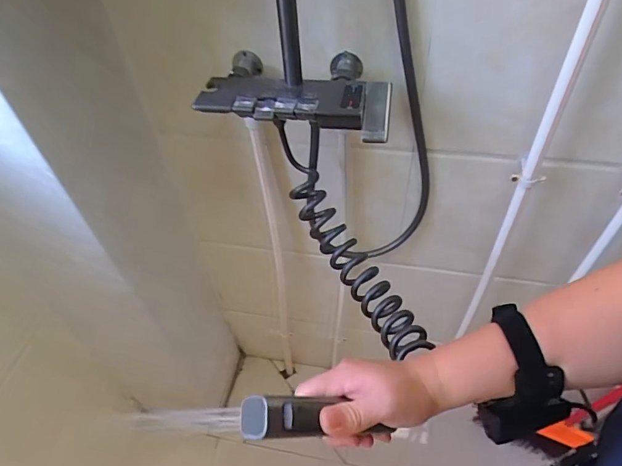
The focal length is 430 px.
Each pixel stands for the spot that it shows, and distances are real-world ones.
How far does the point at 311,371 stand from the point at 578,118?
1080 millimetres

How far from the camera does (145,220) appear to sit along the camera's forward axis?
928mm

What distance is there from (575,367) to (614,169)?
0.435 meters

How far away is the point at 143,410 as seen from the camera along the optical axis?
1.260m

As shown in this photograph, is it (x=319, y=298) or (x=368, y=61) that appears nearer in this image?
(x=368, y=61)

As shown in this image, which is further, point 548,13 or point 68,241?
point 68,241

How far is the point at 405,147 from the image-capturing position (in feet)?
2.263

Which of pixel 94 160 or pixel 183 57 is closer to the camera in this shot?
pixel 183 57

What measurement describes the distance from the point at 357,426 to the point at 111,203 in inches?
29.93

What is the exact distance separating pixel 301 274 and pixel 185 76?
531 millimetres

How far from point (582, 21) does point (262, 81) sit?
0.382 meters

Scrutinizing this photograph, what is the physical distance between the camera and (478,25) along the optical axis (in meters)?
0.542

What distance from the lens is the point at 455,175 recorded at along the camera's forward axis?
0.706 metres

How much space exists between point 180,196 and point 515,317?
0.693 meters

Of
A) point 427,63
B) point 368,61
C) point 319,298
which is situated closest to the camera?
point 427,63

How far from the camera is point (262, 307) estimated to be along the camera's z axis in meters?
1.167

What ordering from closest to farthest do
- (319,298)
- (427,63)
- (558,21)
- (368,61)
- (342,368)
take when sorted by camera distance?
(342,368), (427,63), (558,21), (368,61), (319,298)

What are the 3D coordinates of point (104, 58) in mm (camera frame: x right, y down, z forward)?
(-325, -274, 670)

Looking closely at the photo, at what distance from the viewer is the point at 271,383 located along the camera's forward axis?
135.8 cm

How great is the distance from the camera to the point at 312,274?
103.9 centimetres

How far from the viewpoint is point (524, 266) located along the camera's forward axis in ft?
2.754

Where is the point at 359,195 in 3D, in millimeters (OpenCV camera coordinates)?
(94, -72, 828)

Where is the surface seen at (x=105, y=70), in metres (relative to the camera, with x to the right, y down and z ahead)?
(-0.331, -0.261, 0.685)
